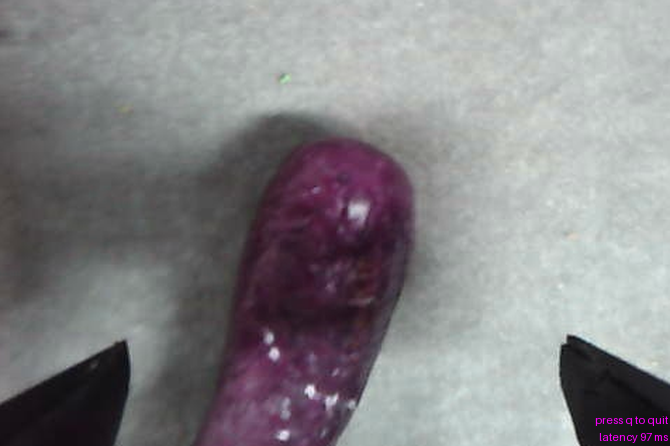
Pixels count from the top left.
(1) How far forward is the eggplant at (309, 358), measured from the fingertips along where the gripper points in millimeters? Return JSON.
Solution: {"result_mm": 12}
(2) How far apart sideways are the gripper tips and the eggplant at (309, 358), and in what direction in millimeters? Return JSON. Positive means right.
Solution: {"right_mm": -9}
